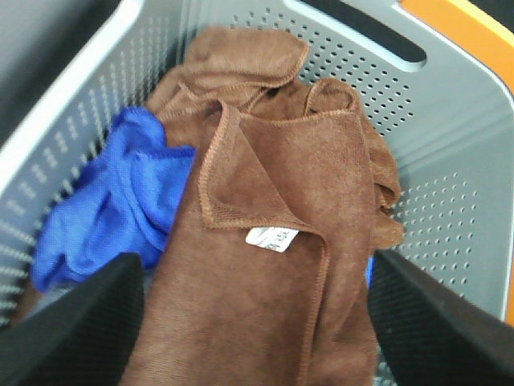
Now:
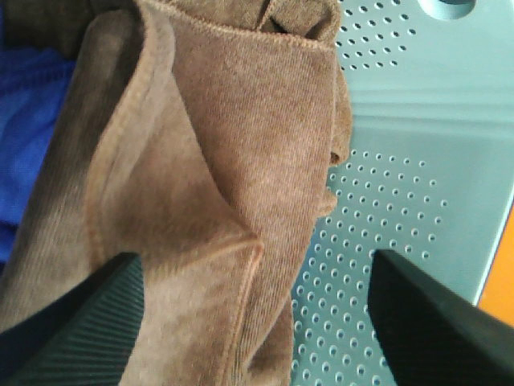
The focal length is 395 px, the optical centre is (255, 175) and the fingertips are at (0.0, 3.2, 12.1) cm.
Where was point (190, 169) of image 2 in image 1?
[264, 190]
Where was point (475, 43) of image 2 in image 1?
[445, 77]
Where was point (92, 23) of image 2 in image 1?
[204, 123]
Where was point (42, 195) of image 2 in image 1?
[182, 203]
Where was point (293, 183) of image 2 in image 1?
[348, 204]
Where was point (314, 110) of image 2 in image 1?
[351, 152]
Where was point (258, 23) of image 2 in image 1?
[303, 114]
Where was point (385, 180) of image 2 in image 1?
[434, 198]
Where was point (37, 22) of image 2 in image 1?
[180, 136]
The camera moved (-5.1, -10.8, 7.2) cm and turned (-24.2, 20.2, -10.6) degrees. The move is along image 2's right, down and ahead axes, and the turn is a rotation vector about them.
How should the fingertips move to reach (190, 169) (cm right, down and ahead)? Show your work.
Match in image 1: (264, 190)
Lens distortion: small
Corrected for the turn = (264, 190) rotated by (24.2, -20.2, 10.6) degrees = (127, -3)
Shift in y = -3 - 169 = -172 px
Pixels from centre = -3 - 175 = -178 px
Depth = (focal length * move down - pixels from centre * move ahead) / shift = (395 * (-10.8) - (-178) * 7.2) / (-172) = (-4266 - (-1281.6)) / (-172) = -2984.4 / (-172) = 17.4 cm
Right of the camera = (x - centre x) * depth / focal length = (190 - 255) * 17.4 / 395 = -2.9 cm
Down from the camera = (y - centre y) * depth / focal length = (169 - 175) * 17.4 / 395 = -0.3 cm
Offset = (right, down, depth) - fingertips = (-2.9, -0.3, 17.4) - (0.0, 3.2, 12.1) = (-2.9, -3.5, 5.3) cm
Between the fingers? no
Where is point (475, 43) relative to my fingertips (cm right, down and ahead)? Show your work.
Match in image 1: (445, 77)
Lens distortion: small
Corrected for the turn = (445, 77) rotated by (24.2, -20.2, 10.6) degrees = (343, -79)
Shift in x = 343 - 475 = -132 px
Pixels from centre = 343 - 255 = 88 px
Depth = (focal length * move right - pixels from centre * move ahead) / shift = (395 * (-5.1) - 88 * 7.2) / (-132) = (-2014.5 - 633.6) / (-132) = -2648.1 / (-132) = 20.1 cm
Right of the camera: about 11.1 cm
Down from the camera: about -6.6 cm
Offset = (right, down, depth) - fingertips = (11.1, -6.6, 20.1) - (0.0, 3.2, 12.1) = (11.1, -9.8, 8.0) cm
Between the fingers? no
